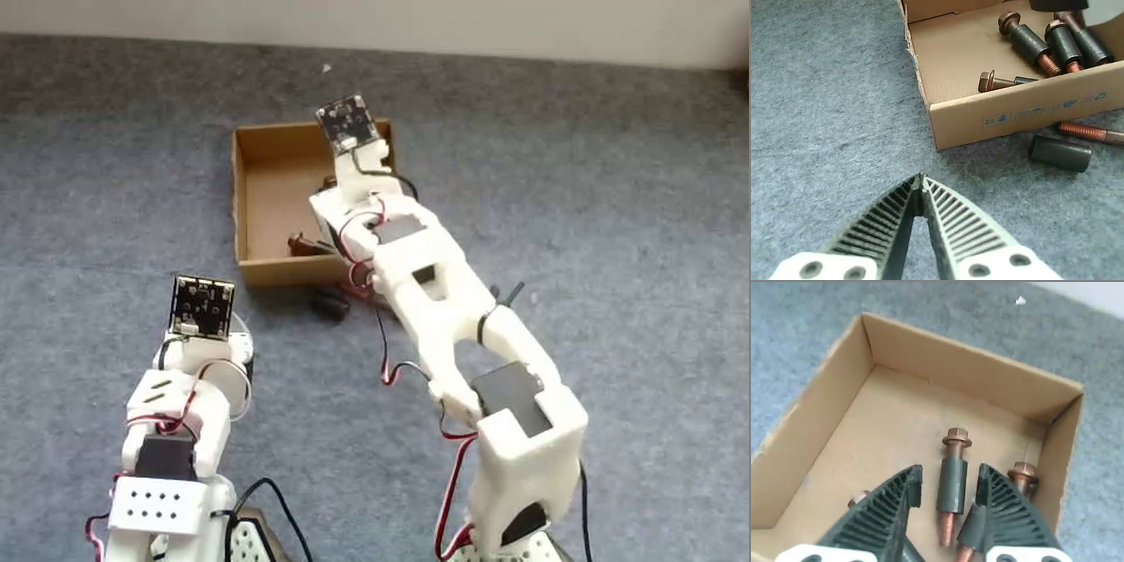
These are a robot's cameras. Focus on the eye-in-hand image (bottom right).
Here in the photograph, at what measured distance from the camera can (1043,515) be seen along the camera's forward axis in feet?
0.484

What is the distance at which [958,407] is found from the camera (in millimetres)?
207

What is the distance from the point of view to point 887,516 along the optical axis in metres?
0.091

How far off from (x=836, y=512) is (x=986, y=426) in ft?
0.392

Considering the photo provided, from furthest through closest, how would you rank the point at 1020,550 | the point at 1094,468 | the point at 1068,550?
the point at 1094,468 > the point at 1068,550 > the point at 1020,550

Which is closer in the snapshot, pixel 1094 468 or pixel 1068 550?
pixel 1068 550

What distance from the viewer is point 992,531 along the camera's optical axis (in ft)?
0.276

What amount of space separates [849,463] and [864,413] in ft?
0.131

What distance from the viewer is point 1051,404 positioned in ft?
0.586

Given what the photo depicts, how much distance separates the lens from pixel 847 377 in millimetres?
186

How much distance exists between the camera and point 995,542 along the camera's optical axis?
0.080 metres

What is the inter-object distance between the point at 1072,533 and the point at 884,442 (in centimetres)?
14.2

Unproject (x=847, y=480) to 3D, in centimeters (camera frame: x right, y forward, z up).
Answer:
(-6.6, 18.0, -4.0)

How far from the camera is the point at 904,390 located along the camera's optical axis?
0.211 meters

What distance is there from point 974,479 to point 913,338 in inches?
4.12

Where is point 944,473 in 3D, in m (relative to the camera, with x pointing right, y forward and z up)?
(0.000, 0.170, -0.033)

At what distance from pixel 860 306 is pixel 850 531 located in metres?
0.229

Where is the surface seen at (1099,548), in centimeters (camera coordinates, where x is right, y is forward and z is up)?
(10.1, 17.0, -8.2)

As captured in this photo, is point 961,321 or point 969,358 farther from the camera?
point 961,321

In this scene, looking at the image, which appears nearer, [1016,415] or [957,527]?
[957,527]

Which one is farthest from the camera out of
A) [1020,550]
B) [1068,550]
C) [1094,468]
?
[1094,468]

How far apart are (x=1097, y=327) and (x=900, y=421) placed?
207 millimetres

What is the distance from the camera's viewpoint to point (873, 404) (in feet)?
0.672
